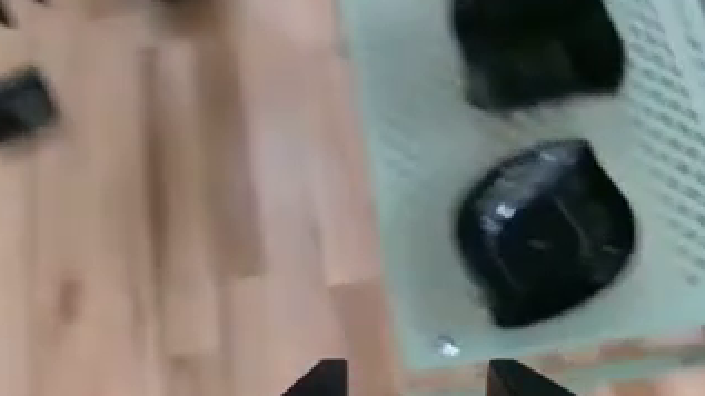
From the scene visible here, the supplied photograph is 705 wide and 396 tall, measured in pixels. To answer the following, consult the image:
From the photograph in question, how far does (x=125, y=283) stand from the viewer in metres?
0.535

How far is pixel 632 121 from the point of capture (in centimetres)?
41.5

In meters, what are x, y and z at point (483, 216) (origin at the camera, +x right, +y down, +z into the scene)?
(0.067, 0.010, 0.369)

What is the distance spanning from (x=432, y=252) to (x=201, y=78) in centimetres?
30.9

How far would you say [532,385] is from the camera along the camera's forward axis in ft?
0.304

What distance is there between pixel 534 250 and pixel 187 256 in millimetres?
282

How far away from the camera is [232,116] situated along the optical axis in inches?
23.40

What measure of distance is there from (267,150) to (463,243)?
25.2 cm

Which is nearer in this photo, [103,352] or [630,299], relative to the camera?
[630,299]

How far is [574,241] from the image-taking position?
0.358 metres

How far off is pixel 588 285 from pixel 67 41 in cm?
49.5

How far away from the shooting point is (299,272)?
20.91 inches

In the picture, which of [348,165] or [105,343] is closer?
[105,343]

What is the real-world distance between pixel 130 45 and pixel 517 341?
43.5cm

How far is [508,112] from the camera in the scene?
415 millimetres

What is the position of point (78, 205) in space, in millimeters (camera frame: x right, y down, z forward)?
(-213, 7, 567)

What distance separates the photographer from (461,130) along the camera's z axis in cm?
41.8

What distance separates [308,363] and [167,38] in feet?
1.023

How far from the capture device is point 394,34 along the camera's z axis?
0.451 metres

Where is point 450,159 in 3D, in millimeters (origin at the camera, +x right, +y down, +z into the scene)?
(55, -21, 410)

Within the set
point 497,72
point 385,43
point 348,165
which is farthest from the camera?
point 348,165

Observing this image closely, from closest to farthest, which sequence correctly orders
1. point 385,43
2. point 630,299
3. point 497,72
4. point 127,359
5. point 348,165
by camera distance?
1. point 630,299
2. point 497,72
3. point 385,43
4. point 127,359
5. point 348,165

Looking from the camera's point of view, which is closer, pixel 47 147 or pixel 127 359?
pixel 127 359
